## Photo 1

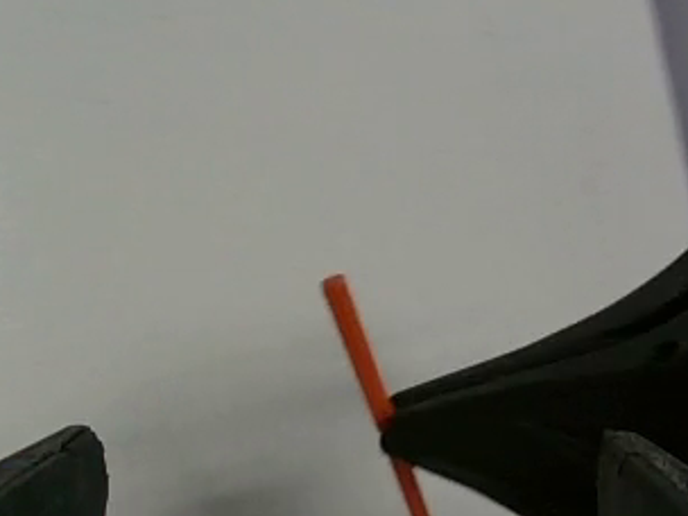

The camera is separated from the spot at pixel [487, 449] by 24.1 centimeters.
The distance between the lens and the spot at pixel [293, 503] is 37.5 centimeters.
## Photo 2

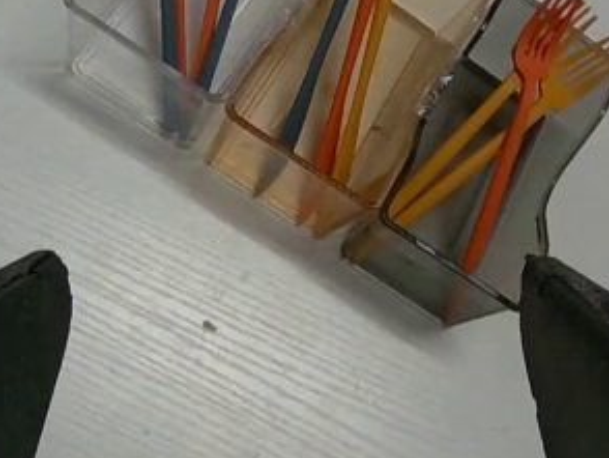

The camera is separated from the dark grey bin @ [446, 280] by 37.3 centimeters.
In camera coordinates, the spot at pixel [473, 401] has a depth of 41.6 centimeters.
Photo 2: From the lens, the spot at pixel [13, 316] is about 12.6 centimeters away.
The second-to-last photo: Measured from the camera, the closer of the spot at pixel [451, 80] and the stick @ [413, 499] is the stick @ [413, 499].
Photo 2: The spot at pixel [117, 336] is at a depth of 36.9 centimeters.
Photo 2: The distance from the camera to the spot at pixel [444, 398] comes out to 41.1 centimeters.
